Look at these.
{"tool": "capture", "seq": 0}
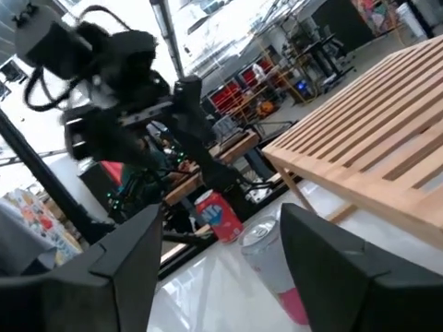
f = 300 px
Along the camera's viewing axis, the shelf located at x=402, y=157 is 8 inches out.
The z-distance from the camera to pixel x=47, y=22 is 12 inches.
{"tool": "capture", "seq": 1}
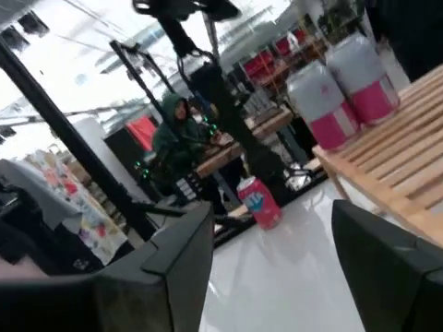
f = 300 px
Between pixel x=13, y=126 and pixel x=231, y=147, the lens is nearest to pixel x=231, y=147.
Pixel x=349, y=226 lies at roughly 3 inches from the camera.
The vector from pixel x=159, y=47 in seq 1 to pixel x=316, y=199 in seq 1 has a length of 179 inches.
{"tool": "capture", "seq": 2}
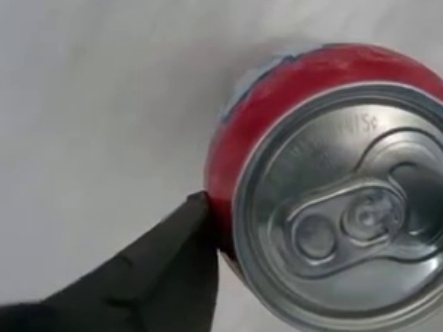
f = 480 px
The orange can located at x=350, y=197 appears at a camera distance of 4 inches.
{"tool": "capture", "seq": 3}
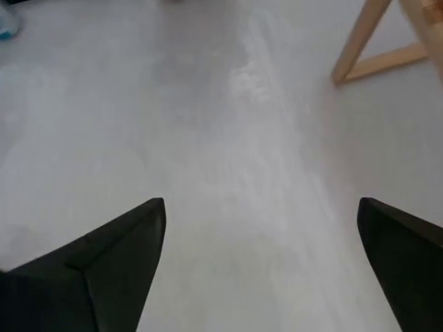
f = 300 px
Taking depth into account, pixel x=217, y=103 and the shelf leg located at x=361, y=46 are 7 inches apart.
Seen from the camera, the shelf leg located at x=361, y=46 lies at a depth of 12 inches.
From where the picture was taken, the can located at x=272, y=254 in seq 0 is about 13 inches away.
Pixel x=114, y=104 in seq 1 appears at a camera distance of 186 inches.
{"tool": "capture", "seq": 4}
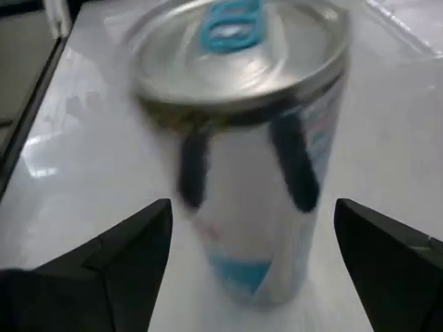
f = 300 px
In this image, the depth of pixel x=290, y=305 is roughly 6 inches.
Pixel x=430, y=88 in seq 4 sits 10 inches from the camera.
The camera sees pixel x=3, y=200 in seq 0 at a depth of 124 inches.
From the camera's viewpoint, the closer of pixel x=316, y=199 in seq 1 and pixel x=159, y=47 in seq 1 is pixel x=316, y=199 in seq 1.
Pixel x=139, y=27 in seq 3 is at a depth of 17 inches.
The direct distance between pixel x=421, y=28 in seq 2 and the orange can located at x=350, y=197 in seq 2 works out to 6 inches.
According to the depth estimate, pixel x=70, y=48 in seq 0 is 12 inches from the camera.
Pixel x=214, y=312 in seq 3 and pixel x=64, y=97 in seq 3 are 13 inches apart.
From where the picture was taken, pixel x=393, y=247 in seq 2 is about 4 inches away.
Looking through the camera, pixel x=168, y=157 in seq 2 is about 9 inches away.
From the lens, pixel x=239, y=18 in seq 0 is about 193 inches away.
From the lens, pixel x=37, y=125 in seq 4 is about 11 inches away.
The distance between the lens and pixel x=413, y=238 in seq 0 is 15 inches.
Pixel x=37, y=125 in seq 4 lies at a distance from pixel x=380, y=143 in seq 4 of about 12 inches.
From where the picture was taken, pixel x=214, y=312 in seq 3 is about 13 inches away.
